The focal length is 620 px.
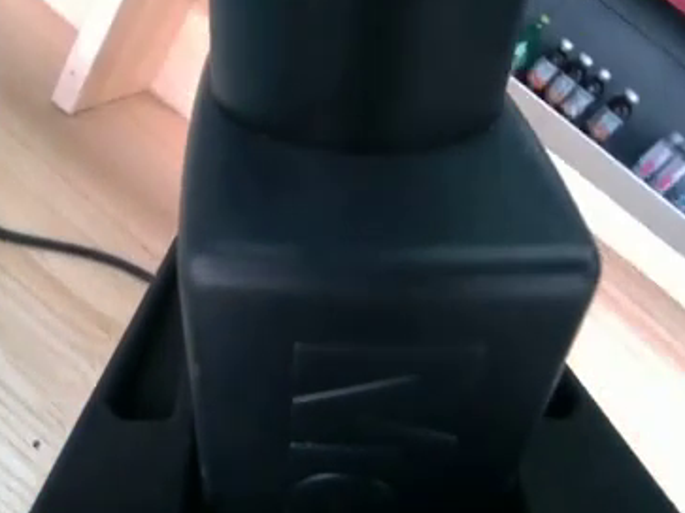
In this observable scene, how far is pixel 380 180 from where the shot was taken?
0.200ft

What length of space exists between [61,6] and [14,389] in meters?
0.343

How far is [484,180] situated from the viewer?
0.063 meters

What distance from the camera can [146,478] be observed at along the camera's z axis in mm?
69

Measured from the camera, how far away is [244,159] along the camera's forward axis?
0.202 feet

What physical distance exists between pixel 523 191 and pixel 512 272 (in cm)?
1.0

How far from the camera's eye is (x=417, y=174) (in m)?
0.062

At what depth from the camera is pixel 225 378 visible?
0.060 meters

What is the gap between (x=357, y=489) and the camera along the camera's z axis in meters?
0.071

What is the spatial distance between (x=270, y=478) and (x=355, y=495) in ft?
0.034

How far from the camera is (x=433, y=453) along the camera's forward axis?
0.068m

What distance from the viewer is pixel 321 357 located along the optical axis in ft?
0.190

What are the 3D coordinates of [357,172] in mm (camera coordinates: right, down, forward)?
(1, -8, 62)

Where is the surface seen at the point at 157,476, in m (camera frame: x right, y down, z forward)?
(-0.021, 0.026, 0.069)

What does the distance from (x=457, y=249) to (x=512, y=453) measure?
27 millimetres

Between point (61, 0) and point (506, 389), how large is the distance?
1.663ft

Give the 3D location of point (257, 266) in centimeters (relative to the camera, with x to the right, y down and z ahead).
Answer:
(-0.8, 0.1, 5.4)
